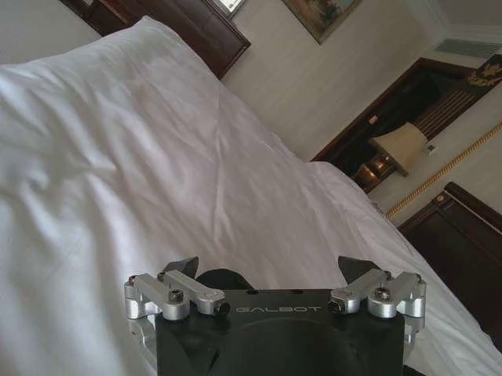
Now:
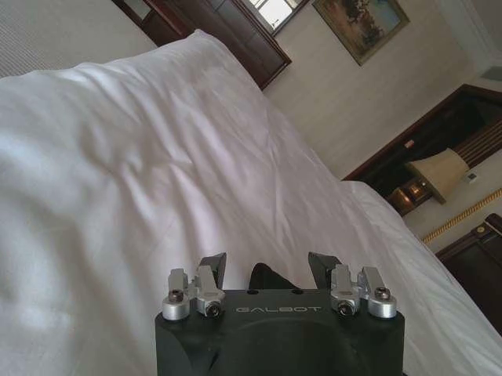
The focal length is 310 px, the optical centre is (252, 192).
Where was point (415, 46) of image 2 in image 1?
[372, 22]
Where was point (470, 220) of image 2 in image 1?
[430, 190]
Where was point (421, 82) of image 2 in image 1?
[380, 58]
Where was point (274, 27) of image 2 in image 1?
[231, 8]
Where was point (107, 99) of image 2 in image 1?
[4, 111]
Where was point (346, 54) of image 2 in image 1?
[305, 33]
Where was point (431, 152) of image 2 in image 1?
[394, 126]
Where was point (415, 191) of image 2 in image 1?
[379, 166]
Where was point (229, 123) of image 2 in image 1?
[170, 118]
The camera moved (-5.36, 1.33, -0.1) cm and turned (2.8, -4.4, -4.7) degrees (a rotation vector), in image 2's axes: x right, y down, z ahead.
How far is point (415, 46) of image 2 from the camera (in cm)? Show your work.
In image 1: (372, 22)
Lens distortion: small
Corrected for the turn = (372, 22) rotated by (-2.8, 4.4, 4.7) degrees = (410, 47)
Disparity in x = 410 − 415 = -5 px, too small to triangulate
Depth by eye ≈ 321.0 cm
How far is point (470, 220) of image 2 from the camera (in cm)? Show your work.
In image 1: (430, 190)
Lens distortion: small
Corrected for the turn = (430, 190) rotated by (-2.8, 4.4, 4.7) degrees = (462, 222)
Disparity in x = 462 − 470 = -8 px, too small to triangulate
Depth by eye ≈ 226.0 cm
